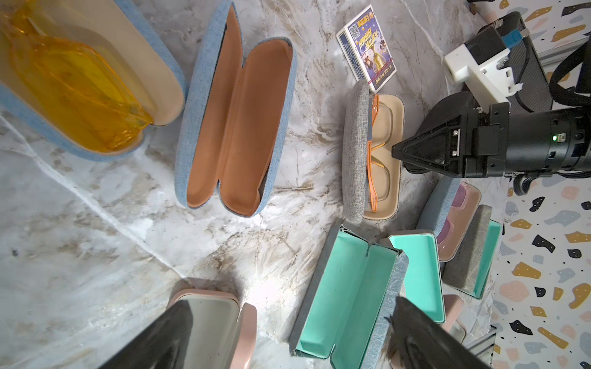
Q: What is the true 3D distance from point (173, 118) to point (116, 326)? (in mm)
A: Around 174 millimetres.
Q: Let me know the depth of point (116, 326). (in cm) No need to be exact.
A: It's 18 centimetres away.
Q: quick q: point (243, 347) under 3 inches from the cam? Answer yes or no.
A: No.
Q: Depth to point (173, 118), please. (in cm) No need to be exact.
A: Somewhere near 17 centimetres.
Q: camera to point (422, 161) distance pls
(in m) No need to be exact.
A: 0.25 metres.
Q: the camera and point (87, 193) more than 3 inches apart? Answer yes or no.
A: Yes.
